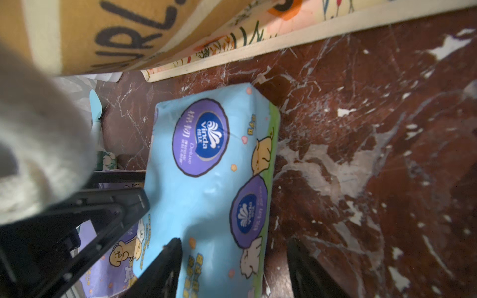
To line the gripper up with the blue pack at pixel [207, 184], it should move 0.6 in to the left and 1.1 in up.
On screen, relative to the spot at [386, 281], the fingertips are higher.
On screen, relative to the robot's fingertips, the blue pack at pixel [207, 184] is higher.
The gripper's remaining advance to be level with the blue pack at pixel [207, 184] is 0.6 in.
